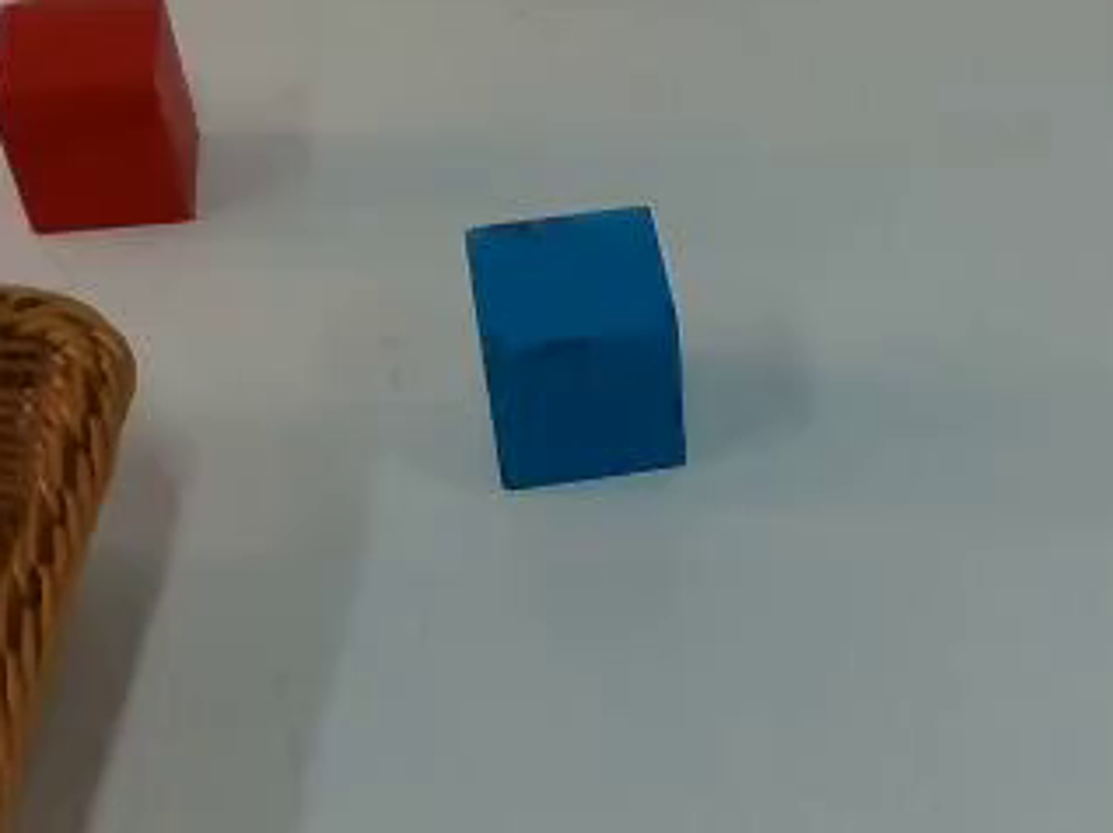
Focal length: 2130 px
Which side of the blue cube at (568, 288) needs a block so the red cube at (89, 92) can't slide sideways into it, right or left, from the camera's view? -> left
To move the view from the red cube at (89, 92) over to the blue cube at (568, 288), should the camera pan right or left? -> right
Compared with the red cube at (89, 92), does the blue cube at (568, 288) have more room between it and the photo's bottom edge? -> no
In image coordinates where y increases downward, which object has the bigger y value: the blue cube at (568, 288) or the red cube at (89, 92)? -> the blue cube
